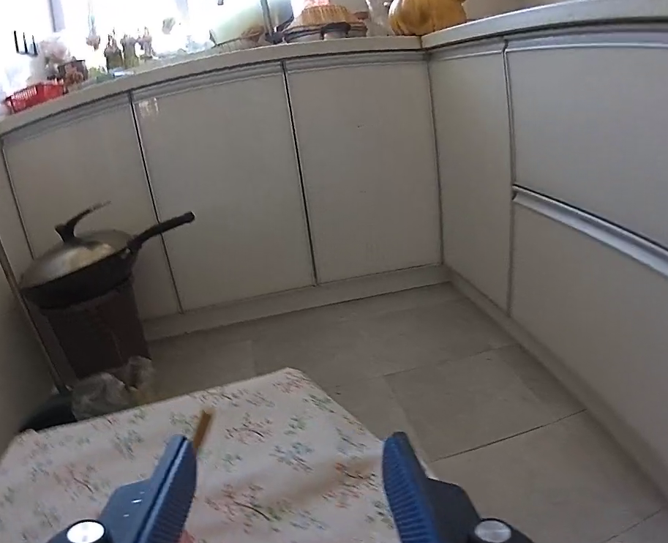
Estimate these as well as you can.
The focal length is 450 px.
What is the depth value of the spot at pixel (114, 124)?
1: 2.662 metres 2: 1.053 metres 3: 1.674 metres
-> 2
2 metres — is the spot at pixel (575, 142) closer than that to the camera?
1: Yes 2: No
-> 1
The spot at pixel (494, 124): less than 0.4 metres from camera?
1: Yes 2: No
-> 2
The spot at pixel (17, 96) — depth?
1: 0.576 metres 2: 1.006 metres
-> 2
